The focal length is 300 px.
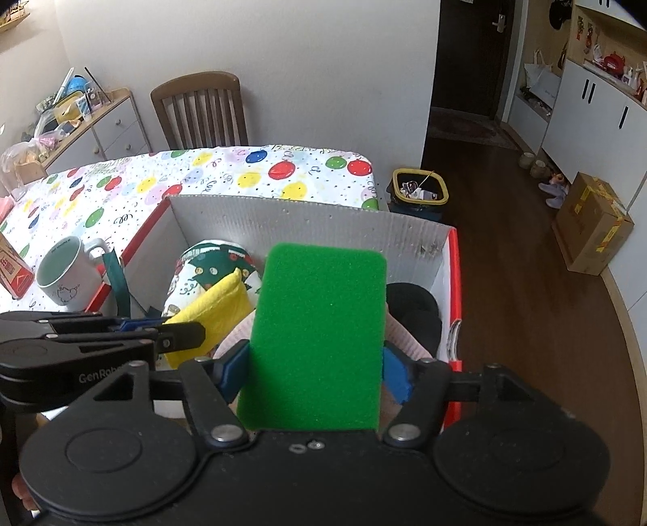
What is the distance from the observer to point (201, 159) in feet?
1.692

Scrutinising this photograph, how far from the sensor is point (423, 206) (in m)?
1.158

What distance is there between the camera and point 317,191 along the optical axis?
42.9 cm

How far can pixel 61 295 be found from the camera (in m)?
0.275

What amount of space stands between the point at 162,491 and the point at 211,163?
548 mm

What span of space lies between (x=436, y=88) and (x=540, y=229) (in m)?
1.601

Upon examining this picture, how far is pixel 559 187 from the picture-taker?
1536 mm

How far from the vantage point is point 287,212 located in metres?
0.262

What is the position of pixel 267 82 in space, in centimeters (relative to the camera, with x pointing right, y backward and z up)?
(-19.7, -99.5, 75.8)

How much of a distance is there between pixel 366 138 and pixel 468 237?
700mm

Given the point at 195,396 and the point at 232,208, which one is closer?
the point at 195,396

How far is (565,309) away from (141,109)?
2.200 m

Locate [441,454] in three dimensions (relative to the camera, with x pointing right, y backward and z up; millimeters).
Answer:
(24, -48, -35)

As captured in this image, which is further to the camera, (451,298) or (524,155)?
(524,155)

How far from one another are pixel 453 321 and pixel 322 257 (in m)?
0.098

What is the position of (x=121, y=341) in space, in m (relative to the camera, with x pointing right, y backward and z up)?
(-0.098, -0.125, -0.032)

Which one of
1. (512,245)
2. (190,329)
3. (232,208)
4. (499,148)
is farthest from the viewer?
(499,148)

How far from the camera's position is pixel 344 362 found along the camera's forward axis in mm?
122

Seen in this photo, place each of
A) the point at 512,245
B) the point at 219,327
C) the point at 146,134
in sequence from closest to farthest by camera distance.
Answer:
the point at 219,327
the point at 146,134
the point at 512,245

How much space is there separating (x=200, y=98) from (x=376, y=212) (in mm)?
1182

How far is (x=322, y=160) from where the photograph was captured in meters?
0.482

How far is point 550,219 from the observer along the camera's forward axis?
144.4 centimetres

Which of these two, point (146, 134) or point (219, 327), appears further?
point (146, 134)
